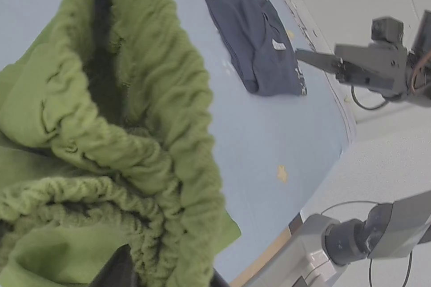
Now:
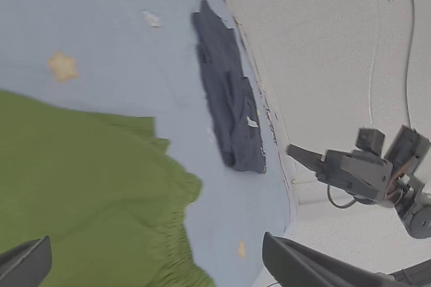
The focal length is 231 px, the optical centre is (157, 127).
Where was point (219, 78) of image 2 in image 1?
[230, 9]
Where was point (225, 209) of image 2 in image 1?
[255, 135]
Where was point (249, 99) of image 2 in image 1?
[273, 21]
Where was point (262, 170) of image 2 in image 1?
[301, 92]
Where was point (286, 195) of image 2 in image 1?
[339, 116]
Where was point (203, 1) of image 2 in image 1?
out of view
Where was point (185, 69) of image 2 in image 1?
[190, 11]
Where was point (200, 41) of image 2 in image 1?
out of view
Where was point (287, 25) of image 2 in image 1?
out of view
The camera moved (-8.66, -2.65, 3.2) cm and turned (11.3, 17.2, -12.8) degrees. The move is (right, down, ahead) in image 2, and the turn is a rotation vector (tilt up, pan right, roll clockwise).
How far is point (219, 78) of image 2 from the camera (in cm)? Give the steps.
In image 1: (230, 9)
Lens distortion: too large to triangulate
Estimated depth ≈ 50.7 cm
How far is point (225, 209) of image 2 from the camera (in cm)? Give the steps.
In image 1: (255, 135)
Lens distortion: too large to triangulate
Estimated depth ≈ 40.8 cm
